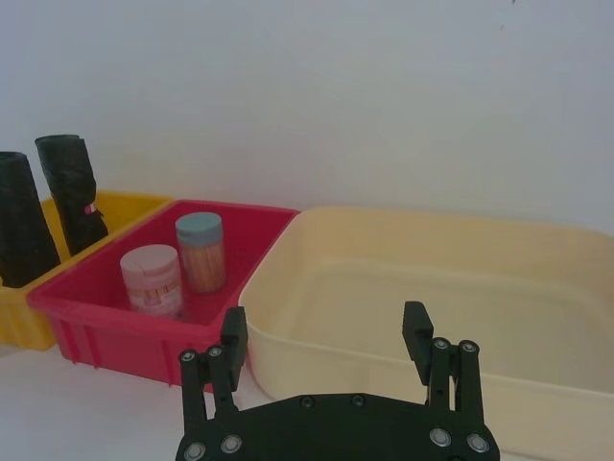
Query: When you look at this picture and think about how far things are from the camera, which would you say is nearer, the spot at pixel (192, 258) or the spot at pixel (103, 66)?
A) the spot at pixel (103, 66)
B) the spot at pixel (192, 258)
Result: B)
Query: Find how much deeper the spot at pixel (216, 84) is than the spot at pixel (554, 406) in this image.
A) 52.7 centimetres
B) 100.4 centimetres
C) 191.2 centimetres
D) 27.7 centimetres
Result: D)
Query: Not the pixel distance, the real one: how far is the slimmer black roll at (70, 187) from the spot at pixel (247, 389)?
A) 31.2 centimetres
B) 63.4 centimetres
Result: A)
